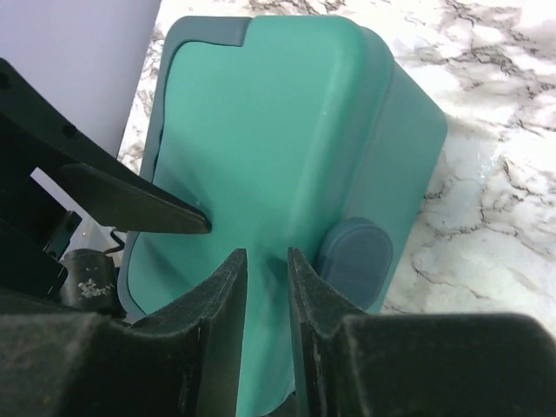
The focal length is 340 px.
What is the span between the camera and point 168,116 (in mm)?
216

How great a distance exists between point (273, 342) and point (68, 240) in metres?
0.14

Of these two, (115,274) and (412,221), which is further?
(115,274)

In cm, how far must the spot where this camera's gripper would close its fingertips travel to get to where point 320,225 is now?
2.7

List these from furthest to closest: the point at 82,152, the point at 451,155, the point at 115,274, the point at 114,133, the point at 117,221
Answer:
1. the point at 114,133
2. the point at 115,274
3. the point at 451,155
4. the point at 117,221
5. the point at 82,152

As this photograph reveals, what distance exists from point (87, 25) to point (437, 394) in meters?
0.65

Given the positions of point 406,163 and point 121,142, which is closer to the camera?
point 406,163

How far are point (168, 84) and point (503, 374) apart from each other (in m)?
0.23

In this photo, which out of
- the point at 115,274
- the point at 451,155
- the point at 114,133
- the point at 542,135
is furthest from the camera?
the point at 114,133

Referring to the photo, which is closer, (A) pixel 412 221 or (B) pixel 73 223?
(B) pixel 73 223

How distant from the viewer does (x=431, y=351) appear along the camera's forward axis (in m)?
0.03

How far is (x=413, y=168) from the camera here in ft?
0.74

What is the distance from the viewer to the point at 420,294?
26.5 cm

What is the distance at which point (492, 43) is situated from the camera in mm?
237

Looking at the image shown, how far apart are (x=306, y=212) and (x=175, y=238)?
0.321ft

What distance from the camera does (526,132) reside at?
0.22m

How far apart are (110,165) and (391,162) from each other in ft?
0.49

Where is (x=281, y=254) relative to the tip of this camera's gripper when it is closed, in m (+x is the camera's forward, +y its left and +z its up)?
(0.007, -0.006, -0.001)

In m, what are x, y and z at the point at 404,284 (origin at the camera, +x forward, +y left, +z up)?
(0.273, -0.100, -0.060)

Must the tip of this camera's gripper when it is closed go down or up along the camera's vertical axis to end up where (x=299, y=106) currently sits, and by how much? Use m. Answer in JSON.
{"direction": "up", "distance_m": 0.066}

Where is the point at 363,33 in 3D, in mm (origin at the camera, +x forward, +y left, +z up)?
(138, -34, 72)

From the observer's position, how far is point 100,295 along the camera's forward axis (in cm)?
37.6

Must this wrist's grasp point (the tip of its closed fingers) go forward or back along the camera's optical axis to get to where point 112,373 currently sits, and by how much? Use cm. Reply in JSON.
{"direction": "back", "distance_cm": 10.9}

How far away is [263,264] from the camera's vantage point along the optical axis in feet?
0.54

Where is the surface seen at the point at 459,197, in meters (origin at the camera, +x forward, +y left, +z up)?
(0.249, -0.131, 0.009)

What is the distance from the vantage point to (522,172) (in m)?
0.22

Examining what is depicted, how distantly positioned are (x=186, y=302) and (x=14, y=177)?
0.13m
